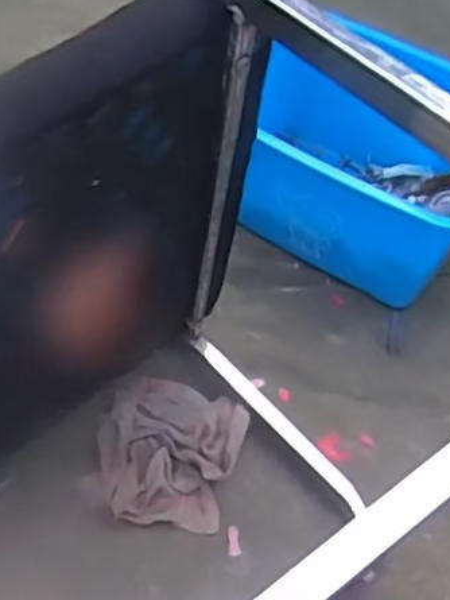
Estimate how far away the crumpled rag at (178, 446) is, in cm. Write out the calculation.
Edge pixels: (179, 382), (137, 526)
Real size ~ 18.3 cm
Apparent size = sqrt((179 - 137)**2 + (526 - 382)**2) = 150 px
Focal length ~ 760 px
Distance = focal length * real size / apparent size = 760 * 18.3 / 150 = 92.7 cm
